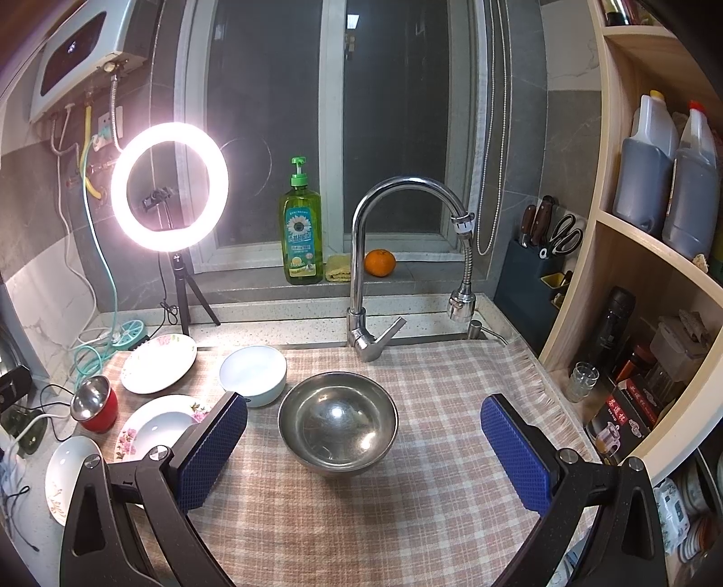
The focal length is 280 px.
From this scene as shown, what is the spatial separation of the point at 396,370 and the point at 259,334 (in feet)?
1.082

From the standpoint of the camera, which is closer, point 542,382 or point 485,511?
point 485,511

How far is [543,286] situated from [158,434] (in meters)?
0.782

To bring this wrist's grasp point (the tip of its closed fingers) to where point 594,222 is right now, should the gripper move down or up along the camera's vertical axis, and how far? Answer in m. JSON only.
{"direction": "up", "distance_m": 0.182}

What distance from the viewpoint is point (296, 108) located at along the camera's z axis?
0.530 m

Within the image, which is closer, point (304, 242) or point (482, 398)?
point (482, 398)

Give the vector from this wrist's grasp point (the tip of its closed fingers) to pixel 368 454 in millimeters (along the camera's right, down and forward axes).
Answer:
(6, 135, 181)

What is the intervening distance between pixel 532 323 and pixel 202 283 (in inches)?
32.25

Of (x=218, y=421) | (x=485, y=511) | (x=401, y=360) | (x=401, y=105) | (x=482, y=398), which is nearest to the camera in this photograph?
(x=218, y=421)

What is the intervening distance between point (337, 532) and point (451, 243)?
0.773 metres

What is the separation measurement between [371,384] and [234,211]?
1.898 feet

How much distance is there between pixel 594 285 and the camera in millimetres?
374

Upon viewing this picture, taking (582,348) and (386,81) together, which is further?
(386,81)

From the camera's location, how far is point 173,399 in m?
0.364

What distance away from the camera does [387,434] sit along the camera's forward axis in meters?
0.320

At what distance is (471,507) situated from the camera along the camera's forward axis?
0.915 ft

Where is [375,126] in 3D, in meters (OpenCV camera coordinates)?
(0.030, -0.467, 0.581)

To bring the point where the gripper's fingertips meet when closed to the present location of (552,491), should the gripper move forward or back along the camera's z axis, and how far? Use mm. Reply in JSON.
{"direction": "back", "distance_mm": 75}

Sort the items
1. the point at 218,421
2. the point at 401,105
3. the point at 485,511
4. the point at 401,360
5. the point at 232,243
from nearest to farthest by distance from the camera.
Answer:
the point at 218,421 → the point at 485,511 → the point at 401,360 → the point at 401,105 → the point at 232,243

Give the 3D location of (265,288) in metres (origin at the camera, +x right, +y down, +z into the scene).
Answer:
(-0.229, -0.060, 0.630)

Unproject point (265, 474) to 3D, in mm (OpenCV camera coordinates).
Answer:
(-131, 215, 313)

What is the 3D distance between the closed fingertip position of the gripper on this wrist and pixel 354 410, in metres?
0.250

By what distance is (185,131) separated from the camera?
333mm

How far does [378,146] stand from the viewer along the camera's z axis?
0.613m

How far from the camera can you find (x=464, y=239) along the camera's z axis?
1.360ft

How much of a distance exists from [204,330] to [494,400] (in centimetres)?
69.2

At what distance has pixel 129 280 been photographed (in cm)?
55.5
